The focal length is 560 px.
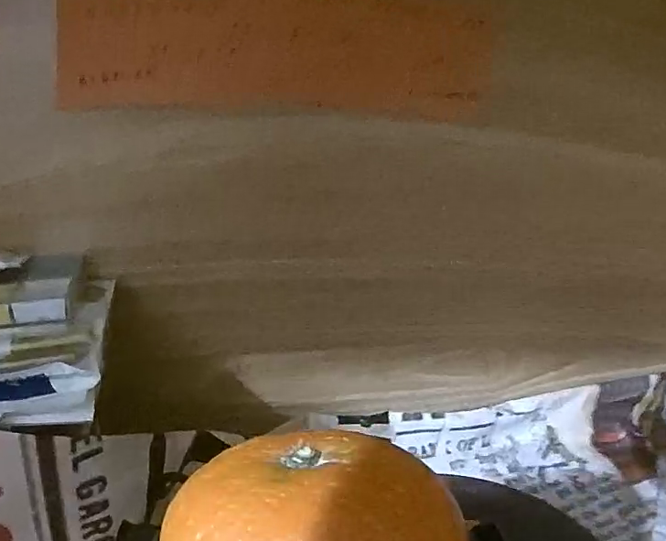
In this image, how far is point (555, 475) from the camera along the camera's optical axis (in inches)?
13.10

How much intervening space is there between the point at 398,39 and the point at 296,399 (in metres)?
0.202

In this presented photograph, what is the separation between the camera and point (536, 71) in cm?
27.0

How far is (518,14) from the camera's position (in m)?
0.254

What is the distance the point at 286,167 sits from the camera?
26.2cm

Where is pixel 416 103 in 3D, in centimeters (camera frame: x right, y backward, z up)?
(4.0, -26.4, 8.2)

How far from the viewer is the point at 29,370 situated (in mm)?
168

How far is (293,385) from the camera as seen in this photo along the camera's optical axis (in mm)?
313

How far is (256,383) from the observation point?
306 mm

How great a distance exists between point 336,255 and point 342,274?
0.037 ft

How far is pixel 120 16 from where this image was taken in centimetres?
21.2

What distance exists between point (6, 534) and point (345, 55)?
239mm

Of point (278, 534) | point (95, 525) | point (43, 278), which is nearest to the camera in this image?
point (278, 534)

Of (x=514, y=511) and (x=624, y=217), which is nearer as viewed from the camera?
(x=514, y=511)

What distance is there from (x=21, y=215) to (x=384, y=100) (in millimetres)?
177

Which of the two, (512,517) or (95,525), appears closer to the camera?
(95,525)

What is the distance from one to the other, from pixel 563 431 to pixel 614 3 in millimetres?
286

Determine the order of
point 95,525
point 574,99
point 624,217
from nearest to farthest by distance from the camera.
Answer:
point 95,525
point 574,99
point 624,217

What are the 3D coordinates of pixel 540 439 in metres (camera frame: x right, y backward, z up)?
(0.147, -0.363, -0.114)

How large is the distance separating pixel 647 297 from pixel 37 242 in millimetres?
383

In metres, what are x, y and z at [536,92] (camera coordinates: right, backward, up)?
(0.106, -0.275, 0.098)

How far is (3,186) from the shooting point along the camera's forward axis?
22.5cm

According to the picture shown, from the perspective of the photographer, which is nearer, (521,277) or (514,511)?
(514,511)
